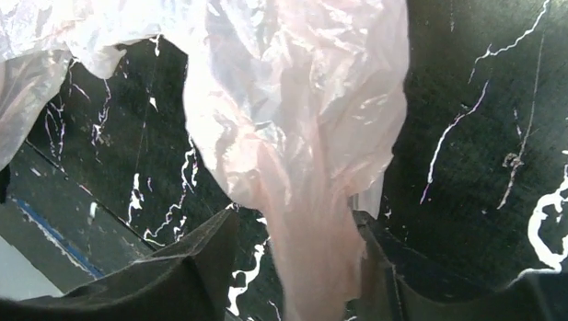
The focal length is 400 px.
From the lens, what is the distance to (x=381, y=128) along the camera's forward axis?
13.3cm

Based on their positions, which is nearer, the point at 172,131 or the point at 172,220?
the point at 172,131

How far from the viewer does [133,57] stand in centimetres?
23.5

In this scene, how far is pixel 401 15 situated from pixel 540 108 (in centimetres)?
5.8

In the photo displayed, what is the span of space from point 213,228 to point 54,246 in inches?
11.43

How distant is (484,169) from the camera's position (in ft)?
0.477

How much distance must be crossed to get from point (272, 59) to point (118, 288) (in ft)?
0.262

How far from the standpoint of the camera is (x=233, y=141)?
132 mm

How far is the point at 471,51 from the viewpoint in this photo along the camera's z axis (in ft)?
0.454

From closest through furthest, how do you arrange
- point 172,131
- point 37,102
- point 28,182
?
point 172,131 → point 37,102 → point 28,182

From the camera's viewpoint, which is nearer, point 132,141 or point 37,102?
point 132,141

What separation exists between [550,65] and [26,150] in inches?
14.29

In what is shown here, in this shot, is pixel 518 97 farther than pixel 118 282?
Yes

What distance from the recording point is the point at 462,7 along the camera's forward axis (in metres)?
0.137

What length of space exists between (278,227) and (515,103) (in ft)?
0.306

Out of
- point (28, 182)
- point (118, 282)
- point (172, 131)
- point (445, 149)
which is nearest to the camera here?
point (118, 282)

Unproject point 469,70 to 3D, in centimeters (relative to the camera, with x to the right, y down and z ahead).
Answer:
(6.7, -3.3, 14.0)

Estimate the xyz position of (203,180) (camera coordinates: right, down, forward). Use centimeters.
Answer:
(-4.5, 1.2, 22.9)

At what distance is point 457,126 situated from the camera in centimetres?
14.7

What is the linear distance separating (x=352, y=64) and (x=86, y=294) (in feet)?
0.312

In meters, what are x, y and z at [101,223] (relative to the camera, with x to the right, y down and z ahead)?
(-0.134, 0.047, 0.303)

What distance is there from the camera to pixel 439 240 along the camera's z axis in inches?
6.38

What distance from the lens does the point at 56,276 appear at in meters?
0.361
